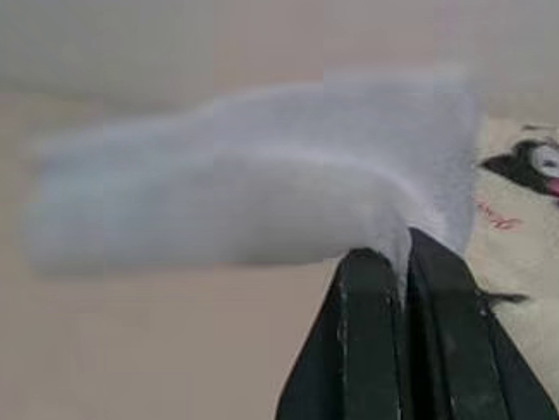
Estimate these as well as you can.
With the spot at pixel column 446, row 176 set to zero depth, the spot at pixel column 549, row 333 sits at 474 mm.
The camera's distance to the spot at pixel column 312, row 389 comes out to 75 mm.
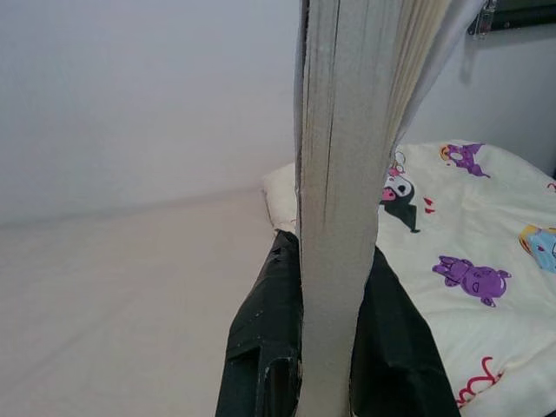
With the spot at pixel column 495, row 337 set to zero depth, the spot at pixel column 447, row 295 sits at 127 mm.
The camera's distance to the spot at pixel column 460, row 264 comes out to 584 mm.
